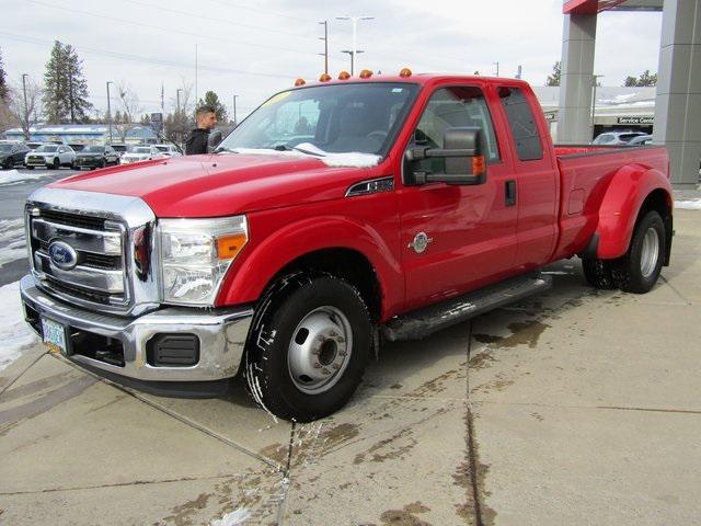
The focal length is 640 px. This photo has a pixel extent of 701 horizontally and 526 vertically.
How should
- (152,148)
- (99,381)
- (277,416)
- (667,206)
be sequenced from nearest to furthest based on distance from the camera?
(277,416)
(99,381)
(667,206)
(152,148)

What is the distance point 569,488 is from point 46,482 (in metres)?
2.46

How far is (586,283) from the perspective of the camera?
682 cm

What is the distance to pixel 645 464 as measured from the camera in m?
3.12

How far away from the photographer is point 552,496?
2.86 meters

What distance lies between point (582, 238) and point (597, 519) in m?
3.36

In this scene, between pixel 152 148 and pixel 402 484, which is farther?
pixel 152 148

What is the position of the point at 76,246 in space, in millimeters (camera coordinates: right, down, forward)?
(-1442, -89, 3381)

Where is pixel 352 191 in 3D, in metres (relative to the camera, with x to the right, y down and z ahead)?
(0.01, -0.40, 3.54)

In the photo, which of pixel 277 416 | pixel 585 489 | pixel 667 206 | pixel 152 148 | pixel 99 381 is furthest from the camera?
pixel 152 148

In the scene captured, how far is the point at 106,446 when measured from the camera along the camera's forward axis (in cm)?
342

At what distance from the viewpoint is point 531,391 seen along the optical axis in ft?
13.1

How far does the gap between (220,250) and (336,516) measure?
1.29m

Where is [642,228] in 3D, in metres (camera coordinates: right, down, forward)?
(2.75, -0.33, 6.06)

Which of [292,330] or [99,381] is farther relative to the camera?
[99,381]

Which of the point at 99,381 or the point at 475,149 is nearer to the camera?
the point at 475,149

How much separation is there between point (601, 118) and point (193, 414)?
3931 centimetres

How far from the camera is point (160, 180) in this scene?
3.36 m

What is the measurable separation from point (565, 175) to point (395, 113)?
1874 millimetres

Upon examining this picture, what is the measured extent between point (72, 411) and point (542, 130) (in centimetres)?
394

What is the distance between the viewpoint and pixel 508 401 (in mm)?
3855

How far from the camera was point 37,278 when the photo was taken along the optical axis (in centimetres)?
383

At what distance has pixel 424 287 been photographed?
4.08 meters
